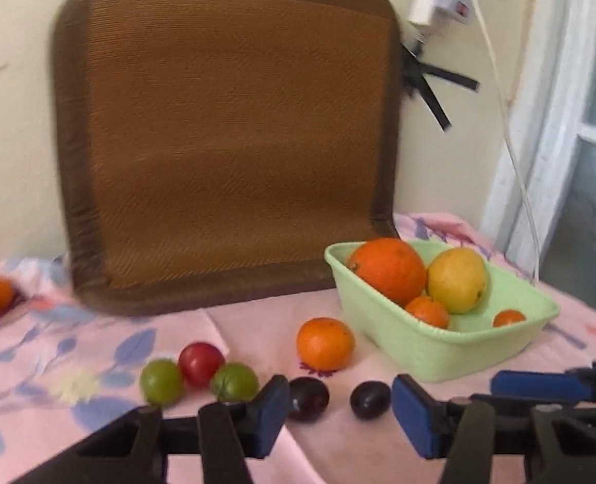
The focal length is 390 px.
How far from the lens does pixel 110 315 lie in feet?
0.97

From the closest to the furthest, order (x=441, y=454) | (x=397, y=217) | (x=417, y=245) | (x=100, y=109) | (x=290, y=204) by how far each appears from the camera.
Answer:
(x=441, y=454), (x=100, y=109), (x=417, y=245), (x=290, y=204), (x=397, y=217)

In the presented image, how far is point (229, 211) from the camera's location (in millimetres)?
398

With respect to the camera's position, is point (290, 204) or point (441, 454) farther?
point (290, 204)

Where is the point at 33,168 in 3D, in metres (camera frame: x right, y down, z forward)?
(-0.257, -0.079, 0.302)

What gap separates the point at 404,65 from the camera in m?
0.44

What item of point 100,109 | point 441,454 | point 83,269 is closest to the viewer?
point 441,454

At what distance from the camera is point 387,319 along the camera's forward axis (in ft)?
0.84

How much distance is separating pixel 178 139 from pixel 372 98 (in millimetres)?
221

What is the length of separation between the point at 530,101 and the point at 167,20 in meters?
0.55

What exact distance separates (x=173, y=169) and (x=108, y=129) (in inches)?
3.08

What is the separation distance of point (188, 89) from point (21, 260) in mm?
231

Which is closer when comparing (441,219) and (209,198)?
(209,198)

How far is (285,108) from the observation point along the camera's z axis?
0.38 meters

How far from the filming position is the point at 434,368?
9.42 inches

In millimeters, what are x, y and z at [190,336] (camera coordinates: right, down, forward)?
(-82, 69, 275)

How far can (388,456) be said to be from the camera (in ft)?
0.60

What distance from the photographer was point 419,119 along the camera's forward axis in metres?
0.49

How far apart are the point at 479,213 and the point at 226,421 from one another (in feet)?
2.12

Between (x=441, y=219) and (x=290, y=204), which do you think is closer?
(x=290, y=204)

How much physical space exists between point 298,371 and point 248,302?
10.5 cm

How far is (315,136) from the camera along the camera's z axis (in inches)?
16.17

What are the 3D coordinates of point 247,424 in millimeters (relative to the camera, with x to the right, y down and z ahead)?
(-14, 48, 94)
